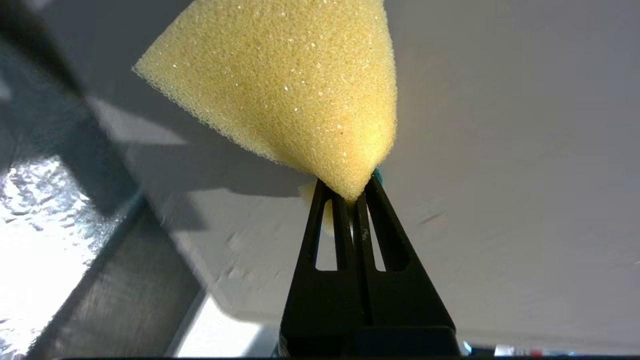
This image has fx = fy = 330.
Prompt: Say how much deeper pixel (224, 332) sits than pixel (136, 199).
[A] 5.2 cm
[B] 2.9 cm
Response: A

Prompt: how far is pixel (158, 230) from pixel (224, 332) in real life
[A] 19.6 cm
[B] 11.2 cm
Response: B

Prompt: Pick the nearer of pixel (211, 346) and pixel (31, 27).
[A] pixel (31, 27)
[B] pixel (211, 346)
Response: A

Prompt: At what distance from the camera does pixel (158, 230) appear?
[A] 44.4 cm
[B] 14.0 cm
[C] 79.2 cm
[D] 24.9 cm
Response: D

